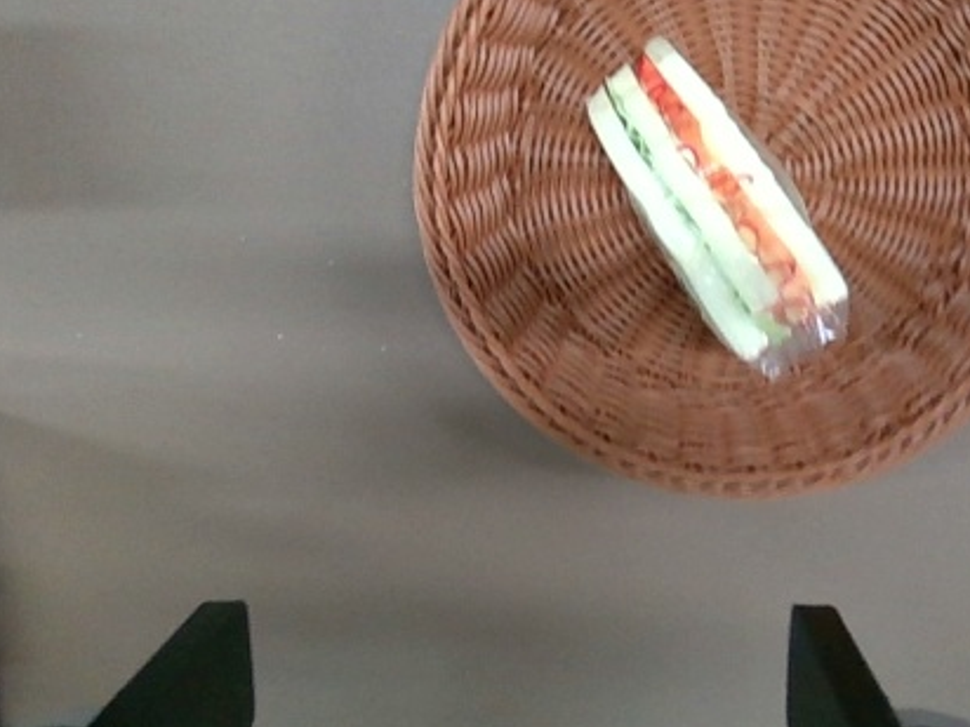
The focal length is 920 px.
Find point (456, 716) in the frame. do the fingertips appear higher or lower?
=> Higher.
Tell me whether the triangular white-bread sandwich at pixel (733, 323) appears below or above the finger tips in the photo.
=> Above.
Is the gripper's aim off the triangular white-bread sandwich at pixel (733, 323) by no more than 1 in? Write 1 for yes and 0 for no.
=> 0
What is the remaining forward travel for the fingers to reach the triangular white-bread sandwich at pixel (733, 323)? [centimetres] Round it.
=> 18 cm.
